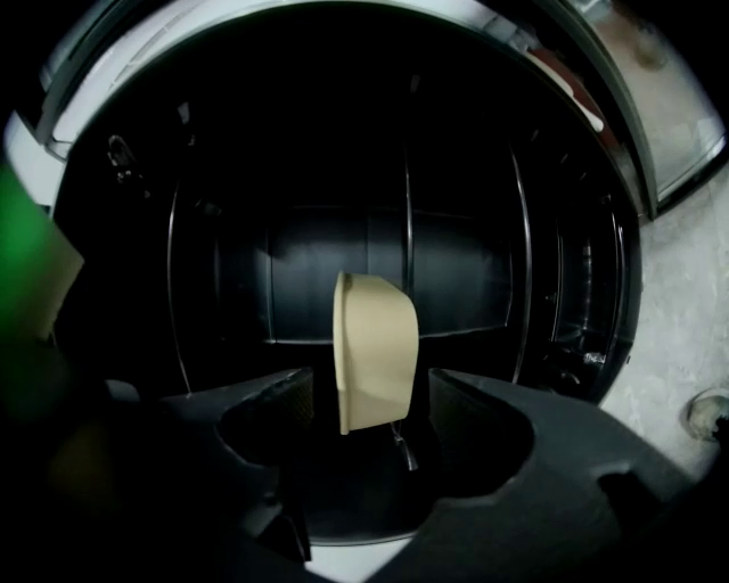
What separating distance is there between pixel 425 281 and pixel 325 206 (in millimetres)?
251

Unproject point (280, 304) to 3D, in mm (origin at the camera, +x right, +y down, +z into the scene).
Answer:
(-170, 29, 321)

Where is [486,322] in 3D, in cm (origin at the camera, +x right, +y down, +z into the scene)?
(29.8, 8.1, 37.2)

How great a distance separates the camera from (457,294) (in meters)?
0.354

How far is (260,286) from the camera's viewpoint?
31.2cm

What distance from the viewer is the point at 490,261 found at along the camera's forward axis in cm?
35.5

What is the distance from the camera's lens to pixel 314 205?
1.013 feet

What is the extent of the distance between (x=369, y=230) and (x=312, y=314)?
0.201 meters

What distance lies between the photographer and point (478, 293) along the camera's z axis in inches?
14.19

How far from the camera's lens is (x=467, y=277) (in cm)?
35.2

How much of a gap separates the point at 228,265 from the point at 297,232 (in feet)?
0.535

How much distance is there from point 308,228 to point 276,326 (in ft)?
0.676

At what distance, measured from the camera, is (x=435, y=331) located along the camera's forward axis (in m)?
0.357

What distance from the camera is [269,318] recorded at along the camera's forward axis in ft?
1.049

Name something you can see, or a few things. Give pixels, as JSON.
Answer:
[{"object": "beige container", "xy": [374, 349]}]
